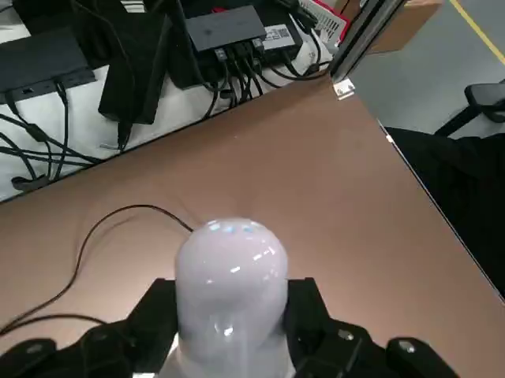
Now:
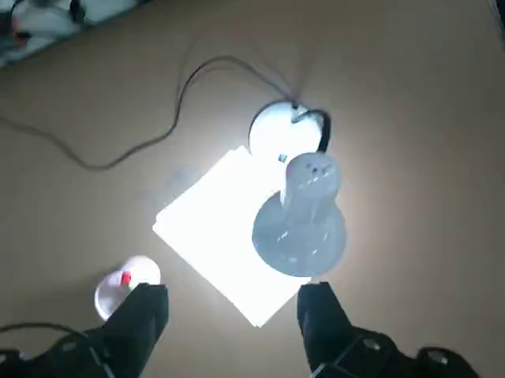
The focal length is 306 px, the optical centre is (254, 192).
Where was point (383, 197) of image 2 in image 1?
out of view
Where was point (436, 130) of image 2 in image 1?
[394, 304]
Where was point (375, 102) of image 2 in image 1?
[319, 280]
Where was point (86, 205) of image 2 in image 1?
out of view
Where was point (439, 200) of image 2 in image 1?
out of view
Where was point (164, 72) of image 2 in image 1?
[44, 273]
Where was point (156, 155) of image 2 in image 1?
out of view
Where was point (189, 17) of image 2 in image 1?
[85, 204]
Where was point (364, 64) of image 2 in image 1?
[299, 237]
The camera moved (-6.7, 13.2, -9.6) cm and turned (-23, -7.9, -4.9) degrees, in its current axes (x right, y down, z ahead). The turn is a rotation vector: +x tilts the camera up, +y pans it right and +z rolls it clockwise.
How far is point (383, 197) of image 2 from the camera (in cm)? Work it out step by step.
Match in image 1: out of view, so can't triangulate
Estimated depth ≈ 62.7 cm
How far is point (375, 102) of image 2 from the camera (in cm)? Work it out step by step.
Match in image 1: (319, 280)
Lens distortion: small
Without the rotation = (319, 280) rotated by (23, 7.9, 4.9) degrees = (359, 163)
Shift in y = 163 - 102 = 61 px
Pixels from centre = 163 - 192 = -29 px
Depth = (focal length · move down - pixels from centre · move ahead) / shift = (306 · 13.2 - (-29) · (-9.6)) / 61 = (4039.2 - 278.4) / 61 = 3760.8 / 61 = 61.7 cm
